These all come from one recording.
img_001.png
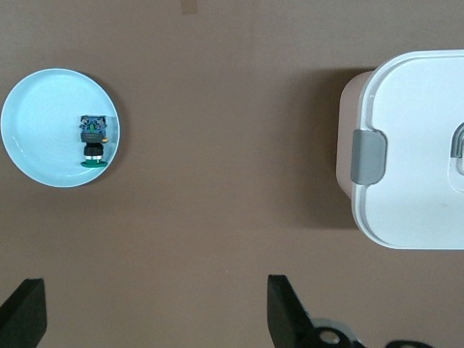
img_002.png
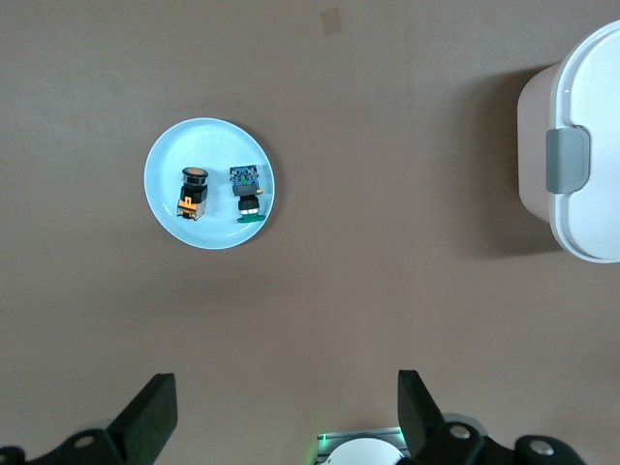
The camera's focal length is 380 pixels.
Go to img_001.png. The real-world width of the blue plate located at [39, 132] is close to 7 inches.
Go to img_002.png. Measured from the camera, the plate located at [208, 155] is 21 inches away.
